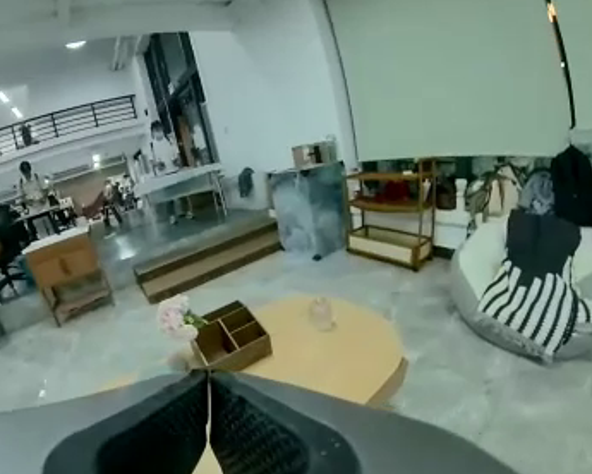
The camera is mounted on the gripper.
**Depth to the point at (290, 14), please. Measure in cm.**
Close to 220 cm.

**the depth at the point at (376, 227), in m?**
The depth is 2.49 m.

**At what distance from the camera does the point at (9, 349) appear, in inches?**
Around 48 in.

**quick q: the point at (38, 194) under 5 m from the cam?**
Yes

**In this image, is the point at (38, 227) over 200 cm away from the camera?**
Yes

